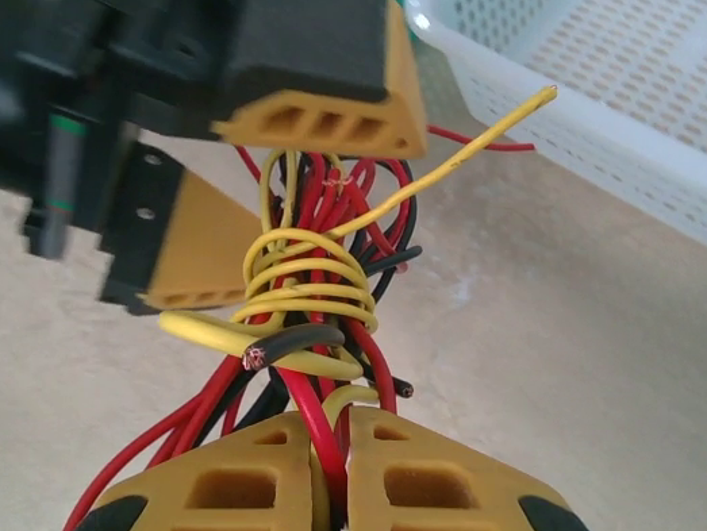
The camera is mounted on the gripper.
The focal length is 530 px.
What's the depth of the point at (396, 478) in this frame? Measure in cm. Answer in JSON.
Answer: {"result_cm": 7.4}
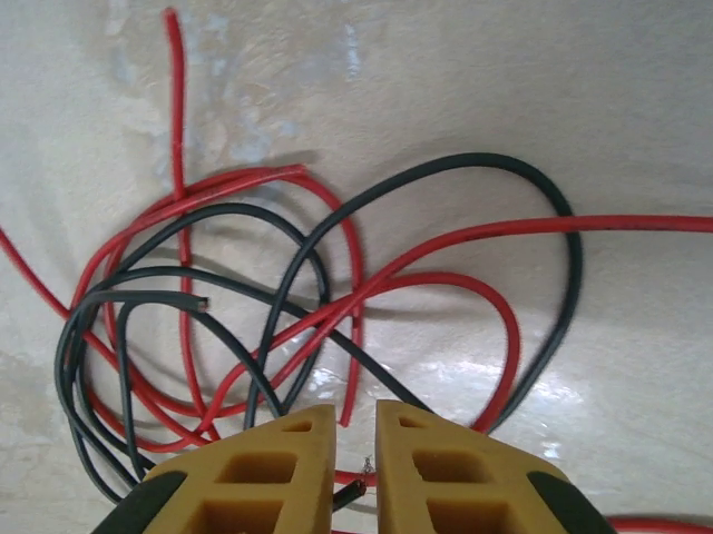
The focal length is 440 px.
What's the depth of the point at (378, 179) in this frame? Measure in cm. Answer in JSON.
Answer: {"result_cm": 11.5}
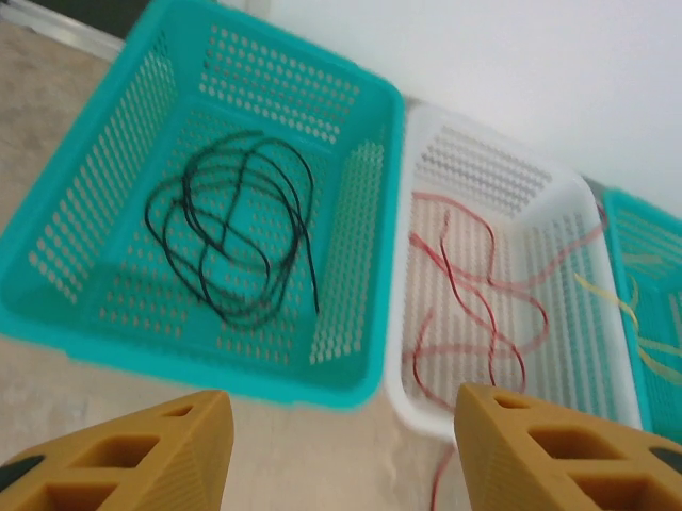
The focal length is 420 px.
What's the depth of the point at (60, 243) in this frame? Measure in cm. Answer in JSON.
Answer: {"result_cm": 29.3}
